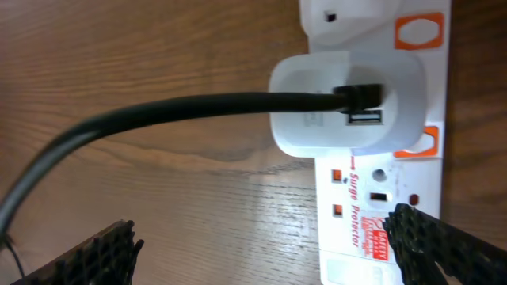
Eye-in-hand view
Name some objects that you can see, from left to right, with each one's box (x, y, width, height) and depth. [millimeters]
black usb cable: [0, 85, 382, 159]; 76 mm
white usb charger: [269, 51, 158, 107]; 103 mm
white power strip: [272, 0, 179, 285]; 148 mm

